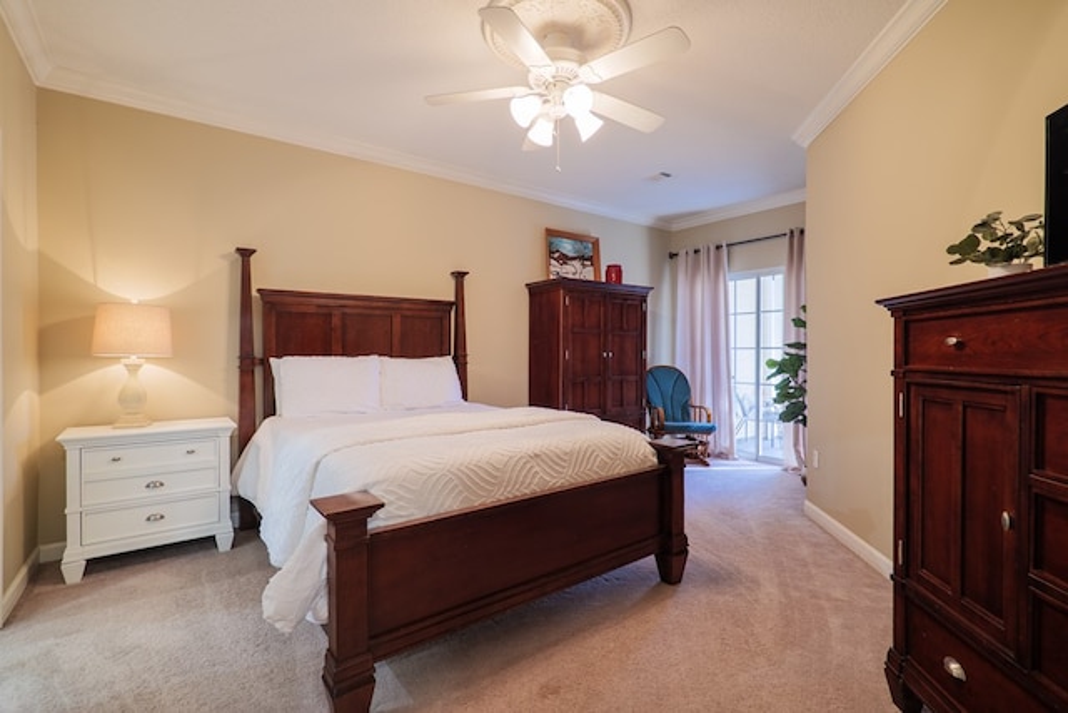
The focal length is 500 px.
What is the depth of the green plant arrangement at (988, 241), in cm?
139.8
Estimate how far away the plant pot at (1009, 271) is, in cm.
132.5
